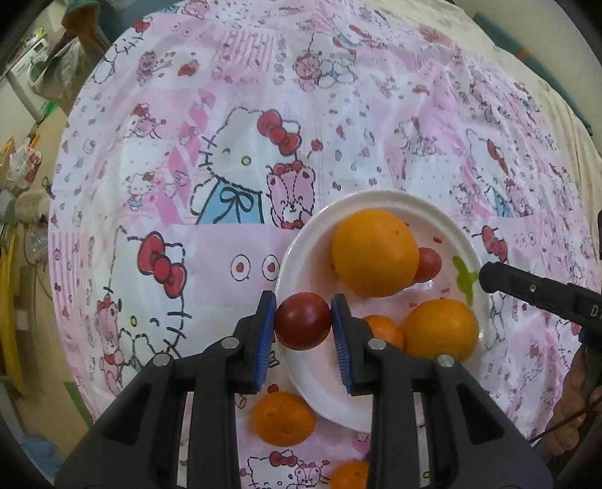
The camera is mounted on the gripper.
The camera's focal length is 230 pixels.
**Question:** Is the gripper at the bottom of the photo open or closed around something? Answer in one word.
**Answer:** Closed

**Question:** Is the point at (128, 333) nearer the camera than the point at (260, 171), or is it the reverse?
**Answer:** Pretty sure it's the point at (128, 333).

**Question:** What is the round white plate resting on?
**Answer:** A cartoon-print tablecloth

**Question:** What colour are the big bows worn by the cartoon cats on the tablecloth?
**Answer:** Red

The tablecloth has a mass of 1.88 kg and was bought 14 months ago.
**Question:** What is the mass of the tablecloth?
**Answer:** 1.88 kg

